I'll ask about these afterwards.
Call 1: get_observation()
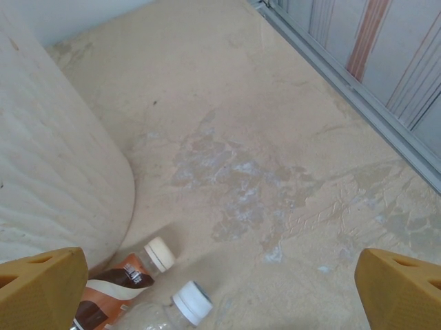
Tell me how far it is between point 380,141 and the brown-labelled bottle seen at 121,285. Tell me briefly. Straight line: 30.8 centimeters.
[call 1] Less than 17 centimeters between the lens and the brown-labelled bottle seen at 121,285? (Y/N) N
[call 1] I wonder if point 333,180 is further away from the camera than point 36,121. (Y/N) Y
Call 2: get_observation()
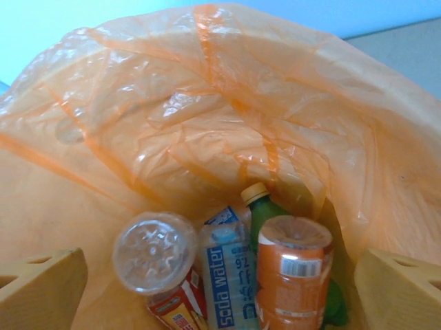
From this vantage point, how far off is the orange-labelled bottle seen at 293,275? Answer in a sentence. Its depth is about 19.9 centimeters.
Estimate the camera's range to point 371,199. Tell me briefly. About 13.8 centimeters from the camera.
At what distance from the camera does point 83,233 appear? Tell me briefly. Approximately 23.2 centimeters.
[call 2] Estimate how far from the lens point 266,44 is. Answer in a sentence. I'd estimate 11.1 centimeters.
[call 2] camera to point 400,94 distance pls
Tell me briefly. About 8.6 centimeters.
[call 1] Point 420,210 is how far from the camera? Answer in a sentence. Point 420,210 sits about 26.4 centimeters away.
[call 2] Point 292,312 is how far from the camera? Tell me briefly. About 20.6 centimeters from the camera.
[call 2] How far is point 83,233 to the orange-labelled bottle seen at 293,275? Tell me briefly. Around 17.6 centimeters, point to point.
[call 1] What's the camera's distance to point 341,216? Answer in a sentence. Its depth is about 27.4 centimeters.
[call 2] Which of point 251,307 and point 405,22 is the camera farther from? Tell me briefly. Point 405,22, by depth.
